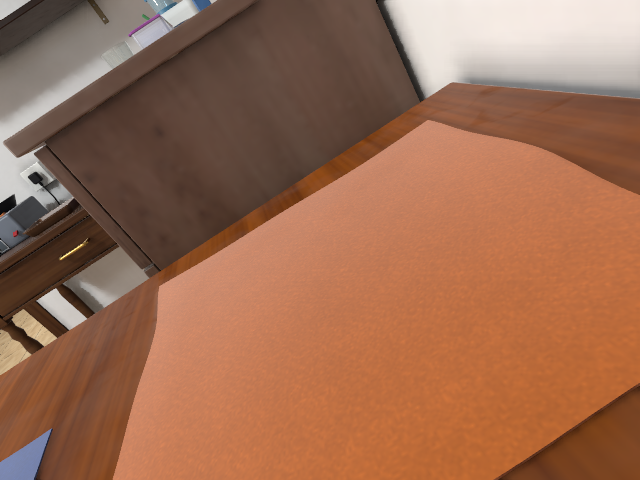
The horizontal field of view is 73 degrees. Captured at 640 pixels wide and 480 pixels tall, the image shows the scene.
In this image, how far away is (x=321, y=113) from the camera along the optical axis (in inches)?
21.80

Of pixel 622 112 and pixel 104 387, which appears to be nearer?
pixel 622 112

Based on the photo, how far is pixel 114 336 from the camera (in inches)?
15.18

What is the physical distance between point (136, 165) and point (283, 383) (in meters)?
0.405

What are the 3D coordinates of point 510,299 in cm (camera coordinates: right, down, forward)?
(8.2, 2.6, 18.6)

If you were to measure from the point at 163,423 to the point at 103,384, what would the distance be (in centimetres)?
10.8

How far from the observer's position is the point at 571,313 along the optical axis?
165 mm

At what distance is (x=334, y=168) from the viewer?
1.422 ft

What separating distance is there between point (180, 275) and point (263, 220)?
0.096 meters

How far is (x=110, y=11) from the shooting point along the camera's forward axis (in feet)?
5.015

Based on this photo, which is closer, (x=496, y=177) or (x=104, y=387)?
(x=496, y=177)

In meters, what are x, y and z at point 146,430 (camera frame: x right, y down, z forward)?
(-0.100, 0.109, 0.247)

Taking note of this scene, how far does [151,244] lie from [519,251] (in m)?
0.481

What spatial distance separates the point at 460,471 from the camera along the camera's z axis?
140 millimetres

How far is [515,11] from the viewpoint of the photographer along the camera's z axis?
0.328 m

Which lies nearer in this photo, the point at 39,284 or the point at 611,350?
the point at 611,350

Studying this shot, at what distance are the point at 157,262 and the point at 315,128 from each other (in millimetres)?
276

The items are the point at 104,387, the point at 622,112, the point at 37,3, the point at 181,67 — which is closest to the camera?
the point at 622,112

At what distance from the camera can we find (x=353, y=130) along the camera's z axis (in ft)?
1.875

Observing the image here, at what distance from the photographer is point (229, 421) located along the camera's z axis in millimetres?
218

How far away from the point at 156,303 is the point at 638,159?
14.63 inches

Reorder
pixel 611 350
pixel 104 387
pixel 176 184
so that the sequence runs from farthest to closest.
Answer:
pixel 176 184, pixel 104 387, pixel 611 350

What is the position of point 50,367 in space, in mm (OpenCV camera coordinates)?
(-255, 121, 407)
